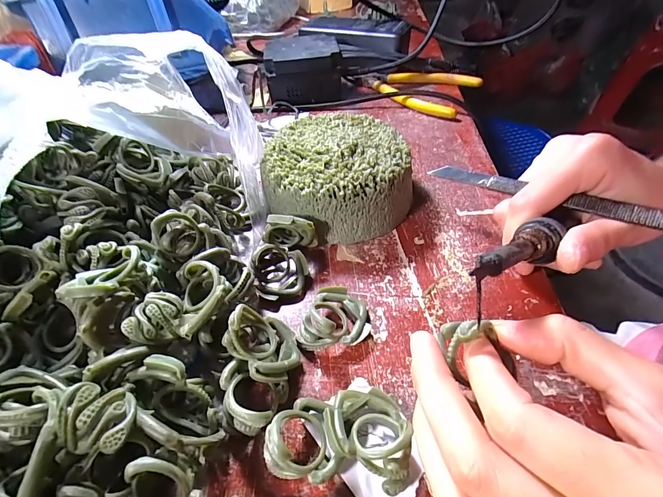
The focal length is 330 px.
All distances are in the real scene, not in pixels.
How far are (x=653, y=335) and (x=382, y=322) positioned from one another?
0.301m

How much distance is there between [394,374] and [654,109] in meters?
1.798

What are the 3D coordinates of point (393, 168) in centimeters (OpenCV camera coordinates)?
(3.9, -5.0, 20.6)

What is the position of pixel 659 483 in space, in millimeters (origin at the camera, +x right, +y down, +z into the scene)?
(75, 53, 75)

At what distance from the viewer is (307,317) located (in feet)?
0.536

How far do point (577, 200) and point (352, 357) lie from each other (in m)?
0.142

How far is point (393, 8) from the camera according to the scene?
0.555 m

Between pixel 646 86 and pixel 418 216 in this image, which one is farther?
pixel 646 86

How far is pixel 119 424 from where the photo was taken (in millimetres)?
117

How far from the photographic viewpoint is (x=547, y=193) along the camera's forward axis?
6.58 inches

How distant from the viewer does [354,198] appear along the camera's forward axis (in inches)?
7.79

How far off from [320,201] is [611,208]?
149 mm

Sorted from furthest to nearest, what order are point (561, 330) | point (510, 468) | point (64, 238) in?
point (64, 238) → point (561, 330) → point (510, 468)

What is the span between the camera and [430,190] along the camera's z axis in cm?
25.4

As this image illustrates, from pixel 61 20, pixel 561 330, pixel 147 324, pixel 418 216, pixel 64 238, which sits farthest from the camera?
pixel 61 20

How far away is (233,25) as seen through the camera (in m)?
0.505

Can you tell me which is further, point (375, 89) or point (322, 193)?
point (375, 89)

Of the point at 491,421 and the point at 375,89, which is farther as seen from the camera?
the point at 375,89

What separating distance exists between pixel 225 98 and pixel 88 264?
4.89 inches

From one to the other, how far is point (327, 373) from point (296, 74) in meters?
0.300

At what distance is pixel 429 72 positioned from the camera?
1.252 feet

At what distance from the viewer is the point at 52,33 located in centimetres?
30.1

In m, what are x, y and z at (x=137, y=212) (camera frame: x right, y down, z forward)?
(-0.130, -0.024, 0.219)
